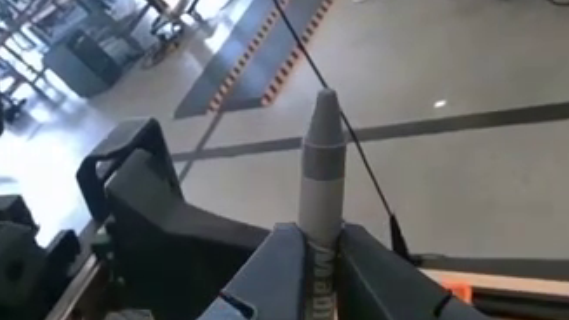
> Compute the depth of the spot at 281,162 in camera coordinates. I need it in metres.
roughly 2.50 m
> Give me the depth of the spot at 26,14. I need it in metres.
roughly 4.27 m
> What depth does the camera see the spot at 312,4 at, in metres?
roughly 3.39 m
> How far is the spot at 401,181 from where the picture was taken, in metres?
roughly 1.96 m
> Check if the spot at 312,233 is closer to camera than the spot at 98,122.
yes
